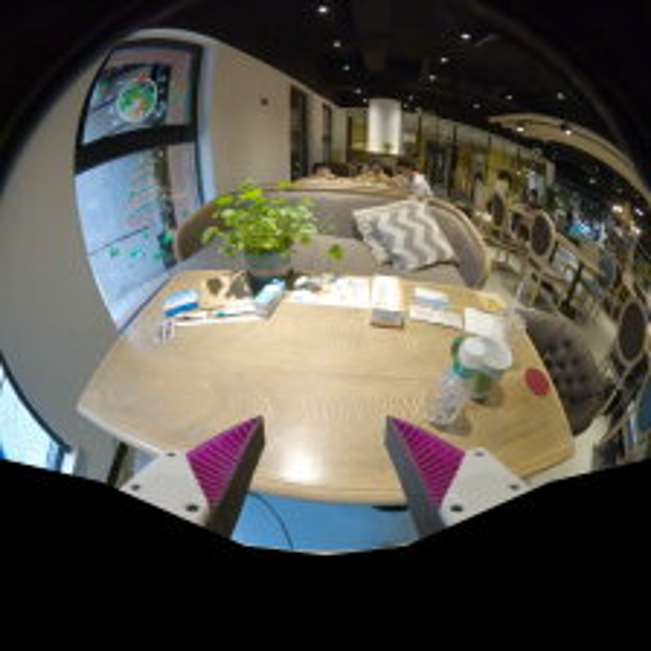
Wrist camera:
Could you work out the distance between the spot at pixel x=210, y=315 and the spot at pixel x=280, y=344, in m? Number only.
0.225
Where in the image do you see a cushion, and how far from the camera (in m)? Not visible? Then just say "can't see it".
x=408, y=233, 1.270 meters
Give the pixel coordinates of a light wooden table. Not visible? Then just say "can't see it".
x=292, y=379
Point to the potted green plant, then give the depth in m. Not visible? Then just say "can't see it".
x=268, y=228, 0.584 meters
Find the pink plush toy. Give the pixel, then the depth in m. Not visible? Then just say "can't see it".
can't see it
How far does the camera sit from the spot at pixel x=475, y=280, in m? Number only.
1.149
